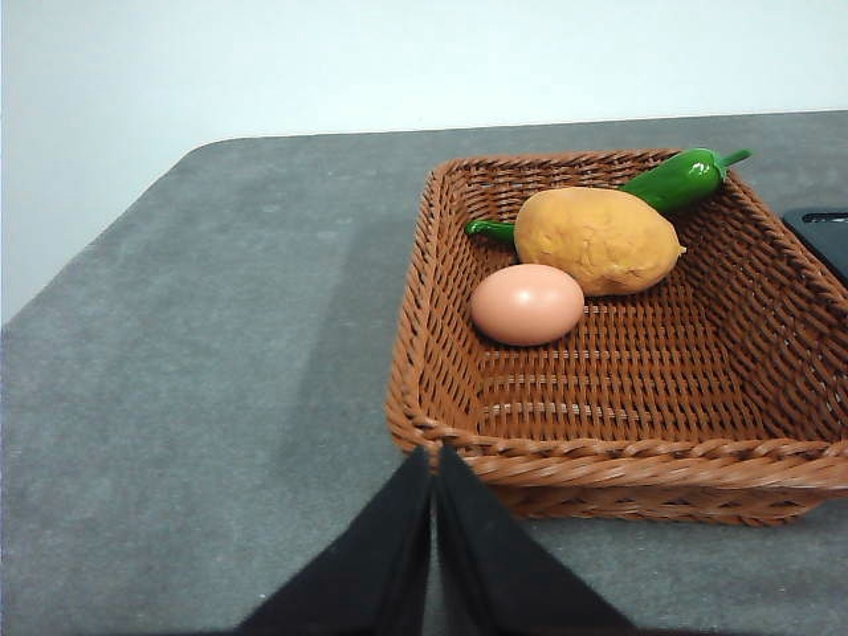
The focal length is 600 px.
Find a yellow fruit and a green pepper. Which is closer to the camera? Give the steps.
Yellow fruit: pixel (604, 237), depth ≈ 32.6 cm
Green pepper: pixel (693, 172), depth ≈ 36.7 cm
Comparison: 32.6 < 36.7
Answer: yellow fruit
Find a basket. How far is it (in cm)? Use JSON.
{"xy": [690, 403], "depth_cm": 28.7}
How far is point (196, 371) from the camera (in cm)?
34.1
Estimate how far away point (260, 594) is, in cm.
22.6
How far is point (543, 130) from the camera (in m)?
0.683
